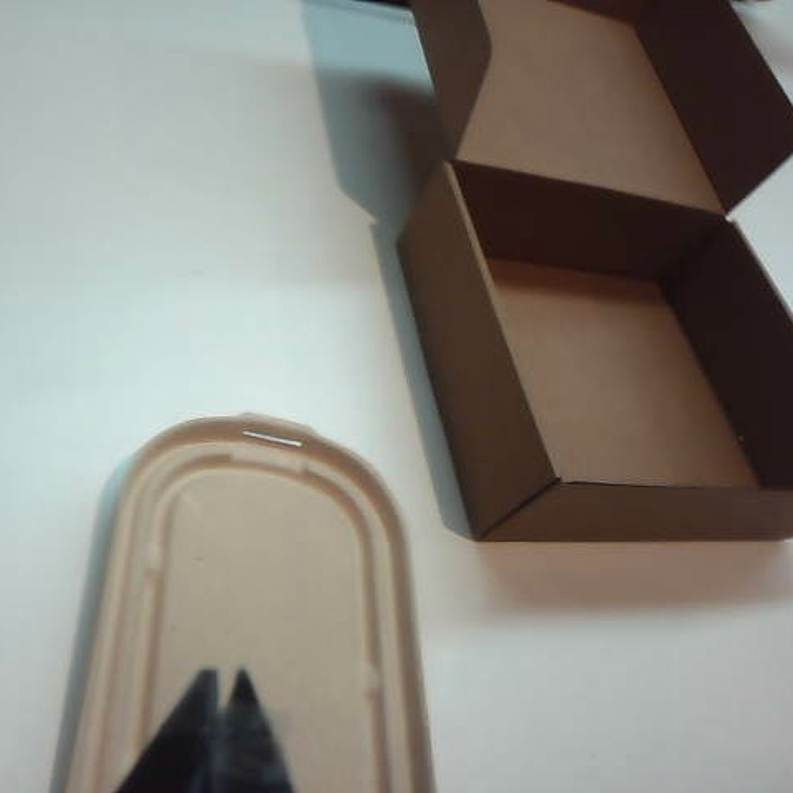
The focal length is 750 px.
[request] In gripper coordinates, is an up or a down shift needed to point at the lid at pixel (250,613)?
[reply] down
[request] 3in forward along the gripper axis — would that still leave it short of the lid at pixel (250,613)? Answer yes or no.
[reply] yes
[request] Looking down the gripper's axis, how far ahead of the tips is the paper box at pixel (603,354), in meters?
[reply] 0.337m
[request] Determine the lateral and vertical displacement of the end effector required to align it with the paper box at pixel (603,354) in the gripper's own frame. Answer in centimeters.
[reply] right by 18.7cm / down by 11.2cm
